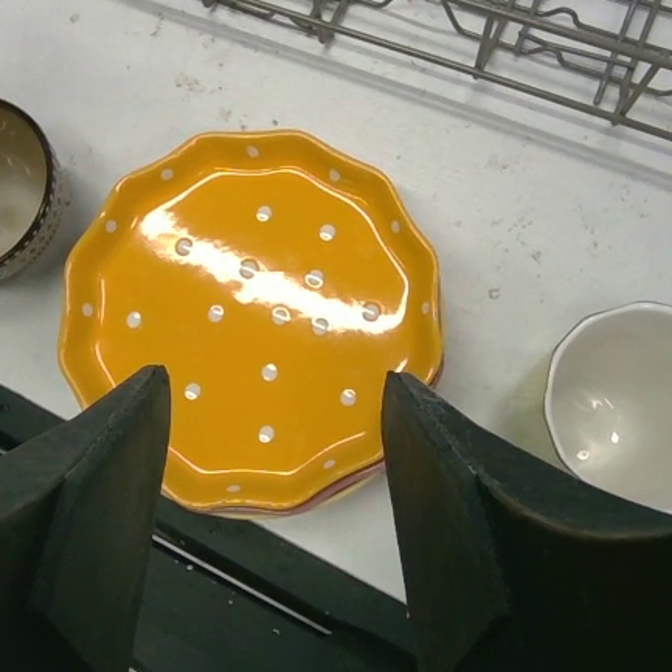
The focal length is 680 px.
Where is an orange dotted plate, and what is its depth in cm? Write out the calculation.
Location: (252, 264)
Edge pixels: (154, 163), (351, 475)
Span in pixels = √((351 - 154)² + (475 - 163)²) = 369 px
Real span ≈ 19.2 cm
Depth = focal length · real span / span in pixels = 680 · 19.2 / 369 = 35.4 cm
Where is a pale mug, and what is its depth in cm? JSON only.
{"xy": [655, 385], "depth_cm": 29.3}
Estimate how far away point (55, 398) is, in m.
0.40
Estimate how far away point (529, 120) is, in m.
0.41
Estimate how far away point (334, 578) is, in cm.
36.4
